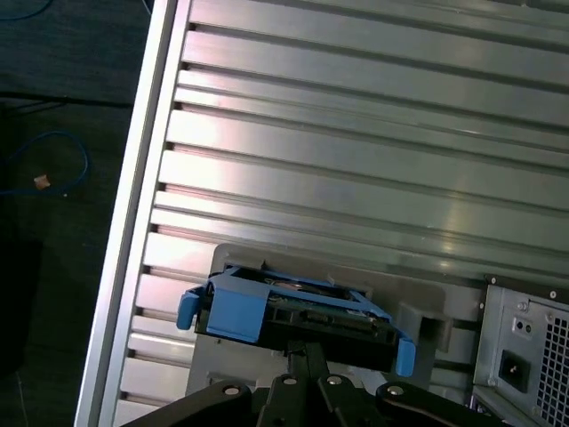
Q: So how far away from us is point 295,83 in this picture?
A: ~338 millimeters
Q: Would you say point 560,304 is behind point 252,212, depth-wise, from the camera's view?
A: no
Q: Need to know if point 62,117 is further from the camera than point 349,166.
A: yes
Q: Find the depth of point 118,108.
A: ~1179 millimeters
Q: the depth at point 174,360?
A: ~327 millimeters
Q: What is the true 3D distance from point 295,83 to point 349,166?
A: ~96 millimeters
